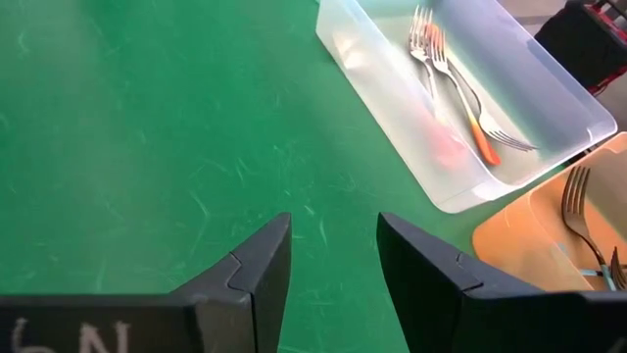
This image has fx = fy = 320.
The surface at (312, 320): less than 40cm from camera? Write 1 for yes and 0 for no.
1
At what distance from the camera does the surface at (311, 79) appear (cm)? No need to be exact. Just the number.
30
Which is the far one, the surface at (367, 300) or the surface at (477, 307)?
surface at (367, 300)
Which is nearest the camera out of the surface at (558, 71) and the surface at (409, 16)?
surface at (558, 71)
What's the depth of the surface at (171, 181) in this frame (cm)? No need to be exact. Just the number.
22
